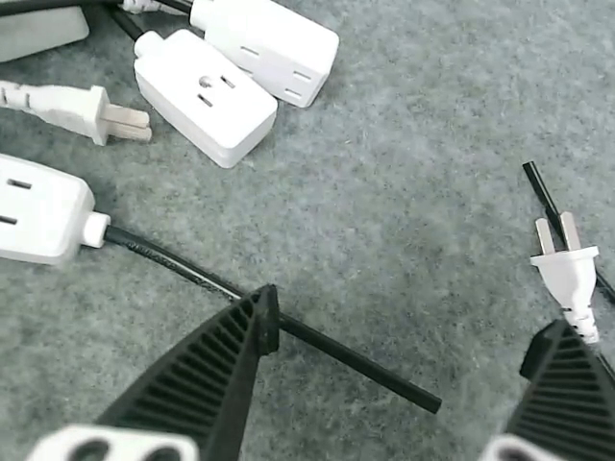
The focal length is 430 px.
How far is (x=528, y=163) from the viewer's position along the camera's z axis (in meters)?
0.204

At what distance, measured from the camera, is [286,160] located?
18.2 cm

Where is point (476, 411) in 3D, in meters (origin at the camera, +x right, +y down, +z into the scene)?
(0.061, 0.069, 0.166)

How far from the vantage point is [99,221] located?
147 mm

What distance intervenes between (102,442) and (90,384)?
85 millimetres

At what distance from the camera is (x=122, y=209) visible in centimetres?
16.2

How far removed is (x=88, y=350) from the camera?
0.145m

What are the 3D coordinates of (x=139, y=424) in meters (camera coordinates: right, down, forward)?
(-0.032, 0.035, 0.078)

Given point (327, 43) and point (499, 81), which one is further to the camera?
point (499, 81)

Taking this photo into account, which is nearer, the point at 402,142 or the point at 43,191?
the point at 43,191

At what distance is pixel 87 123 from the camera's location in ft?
0.485

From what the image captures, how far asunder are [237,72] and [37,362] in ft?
0.402

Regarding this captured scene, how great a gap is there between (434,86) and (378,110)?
0.116 feet

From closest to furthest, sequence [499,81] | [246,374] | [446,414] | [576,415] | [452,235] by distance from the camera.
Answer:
[576,415]
[246,374]
[446,414]
[452,235]
[499,81]

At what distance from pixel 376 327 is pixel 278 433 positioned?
0.052m

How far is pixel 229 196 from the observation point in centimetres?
17.2

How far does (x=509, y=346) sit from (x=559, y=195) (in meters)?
0.081

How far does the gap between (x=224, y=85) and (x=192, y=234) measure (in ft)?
0.189

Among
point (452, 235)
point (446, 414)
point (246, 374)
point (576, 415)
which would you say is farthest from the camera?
point (452, 235)

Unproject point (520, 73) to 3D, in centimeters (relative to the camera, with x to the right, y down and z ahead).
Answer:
(10.7, -8.3, 22.9)

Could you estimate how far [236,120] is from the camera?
0.160 meters

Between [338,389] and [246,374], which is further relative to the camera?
[338,389]

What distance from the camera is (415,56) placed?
0.217m
